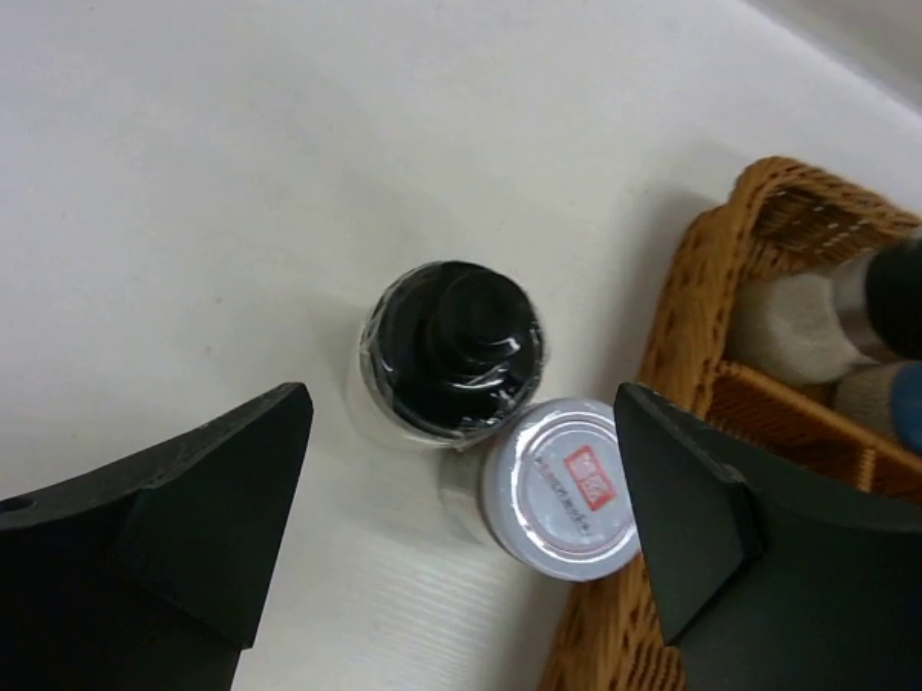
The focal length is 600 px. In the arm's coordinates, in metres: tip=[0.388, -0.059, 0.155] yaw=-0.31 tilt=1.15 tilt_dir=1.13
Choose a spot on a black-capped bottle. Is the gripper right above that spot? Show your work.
Black-capped bottle: at (452, 351)
Where the gripper would land: (431, 412)
Error right in the picture ~ 0.001 m
Error up in the picture ~ 0.014 m
Picture right, in the arm's axes = (cos(yaw), sin(yaw)) = (cos(-0.31), sin(-0.31)) = (0.952, -0.305)
Picture up, in the arm's axes = (-sin(yaw), cos(yaw)) = (0.305, 0.952)
Move = error right * picture right + error up * picture up = 0.001 * (0.952, -0.305) + 0.014 * (0.305, 0.952) = (0.005, 0.013) m
New position = tip + move = (0.388, -0.059) + (0.005, 0.013) = (0.393, -0.046) m
Length of the move = sqrt(0.005**2 + 0.013**2) = 0.014 m
Lined up (within 0.02 m)? 0.014 < 0.02, so yes
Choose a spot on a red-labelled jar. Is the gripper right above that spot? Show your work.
Red-labelled jar: at (559, 487)
Where the gripper would land: (431, 412)
Error right in the picture ~ 0.048 m
Error up in the picture ~ -0.021 m
Picture right, in the arm's axes = (cos(yaw), sin(yaw)) = (cos(-0.31), sin(-0.31)) = (0.952, -0.305)
Picture up, in the arm's axes = (-sin(yaw), cos(yaw)) = (0.305, 0.952)
Move = error right * picture right + error up * picture up = 0.048 * (0.952, -0.305) + (-0.021) * (0.305, 0.952) = (0.039, -0.035) m
New position = tip + move = (0.388, -0.059) + (0.039, -0.035) = (0.427, -0.094) m
Length of the move = sqrt(0.039**2 + (-0.035)**2) = 0.052 m
Lined up (within 0.02 m)? 0.052 >= 0.02, so no
